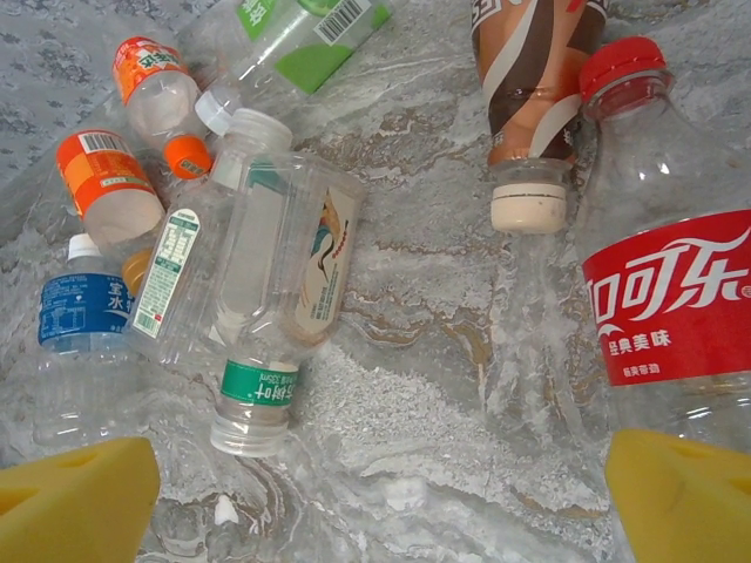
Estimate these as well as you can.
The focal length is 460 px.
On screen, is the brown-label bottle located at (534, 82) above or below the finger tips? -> Above
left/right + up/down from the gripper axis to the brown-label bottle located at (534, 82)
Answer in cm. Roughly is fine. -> Right by 7 cm and up by 7 cm
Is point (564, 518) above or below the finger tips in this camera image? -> Below
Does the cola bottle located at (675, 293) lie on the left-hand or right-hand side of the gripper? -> Right
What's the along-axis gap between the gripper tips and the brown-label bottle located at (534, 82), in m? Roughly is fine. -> 0.14 m
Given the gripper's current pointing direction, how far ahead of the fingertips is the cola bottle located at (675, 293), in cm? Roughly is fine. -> 5 cm
